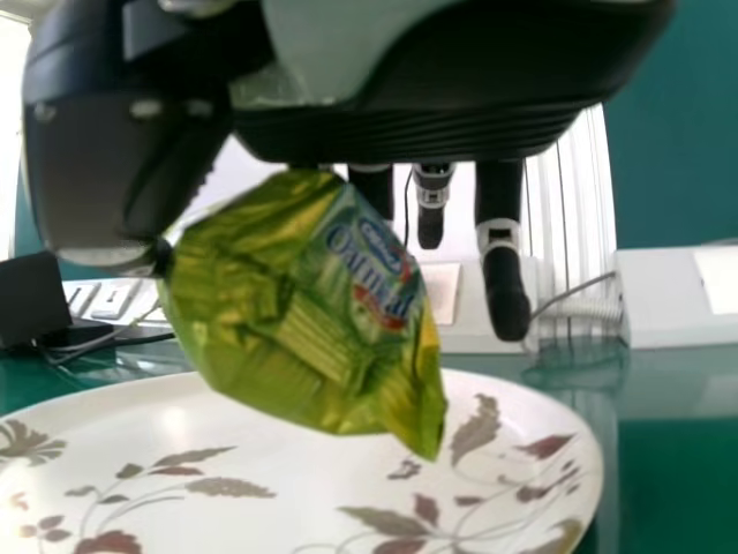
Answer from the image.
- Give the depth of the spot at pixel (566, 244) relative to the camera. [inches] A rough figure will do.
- Its depth is about 19 in.
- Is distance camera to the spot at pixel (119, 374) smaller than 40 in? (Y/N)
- Y.
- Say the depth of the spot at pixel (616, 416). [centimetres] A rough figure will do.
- I'd estimate 21 cm.
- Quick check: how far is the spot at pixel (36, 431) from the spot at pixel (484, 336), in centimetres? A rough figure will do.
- It comes to 37 cm.
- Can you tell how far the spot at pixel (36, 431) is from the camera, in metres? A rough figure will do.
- About 0.18 m.
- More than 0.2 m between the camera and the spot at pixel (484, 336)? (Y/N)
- Y.
